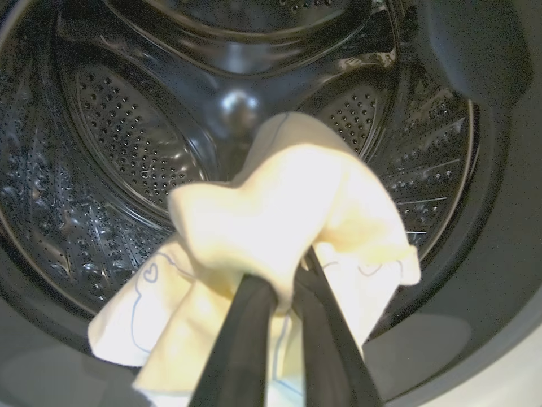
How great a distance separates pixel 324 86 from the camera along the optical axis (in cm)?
38.4

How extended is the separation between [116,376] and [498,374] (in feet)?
0.909

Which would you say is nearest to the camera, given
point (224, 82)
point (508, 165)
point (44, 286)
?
point (508, 165)

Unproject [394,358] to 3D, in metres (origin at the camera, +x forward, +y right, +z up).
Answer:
(0.200, 0.091, -0.115)

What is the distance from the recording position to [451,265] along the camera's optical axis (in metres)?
0.186

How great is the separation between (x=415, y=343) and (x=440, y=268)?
5.7 centimetres

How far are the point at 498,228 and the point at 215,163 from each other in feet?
1.174

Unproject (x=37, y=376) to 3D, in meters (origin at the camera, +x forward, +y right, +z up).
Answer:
(0.162, -0.136, -0.101)

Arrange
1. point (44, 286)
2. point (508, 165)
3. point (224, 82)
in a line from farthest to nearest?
point (224, 82), point (44, 286), point (508, 165)

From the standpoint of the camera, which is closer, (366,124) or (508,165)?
(508,165)

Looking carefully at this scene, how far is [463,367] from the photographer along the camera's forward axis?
16.4 cm

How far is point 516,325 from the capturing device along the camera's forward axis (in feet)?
0.470

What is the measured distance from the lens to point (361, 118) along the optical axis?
42.2cm

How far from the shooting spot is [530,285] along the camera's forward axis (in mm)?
131

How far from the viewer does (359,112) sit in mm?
415

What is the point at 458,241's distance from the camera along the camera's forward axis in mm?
183

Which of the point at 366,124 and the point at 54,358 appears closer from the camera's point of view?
the point at 54,358

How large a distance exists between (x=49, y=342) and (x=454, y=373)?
0.259m

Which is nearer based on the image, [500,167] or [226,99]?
[500,167]

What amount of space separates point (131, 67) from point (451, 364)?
43.8 cm

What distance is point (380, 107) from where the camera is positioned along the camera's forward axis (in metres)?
0.414

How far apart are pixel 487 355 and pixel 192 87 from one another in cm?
39.9

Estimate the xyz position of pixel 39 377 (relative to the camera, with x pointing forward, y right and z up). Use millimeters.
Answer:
(163, -135, -102)
